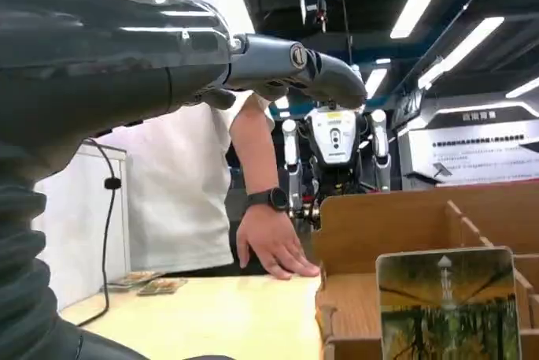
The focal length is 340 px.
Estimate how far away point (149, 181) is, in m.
0.708
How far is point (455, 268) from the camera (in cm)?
13.8
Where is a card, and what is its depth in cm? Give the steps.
Location: (448, 296)
Edges: (381, 311), (516, 302)
Size in pixels = √((516 - 381)² + (311 - 302)²) = 135 px
Physical size ≈ 5.4 cm
Depth = focal length × physical size / size in pixels = 340 × 5.4 / 135 = 13.6 cm
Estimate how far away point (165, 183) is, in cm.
71.2
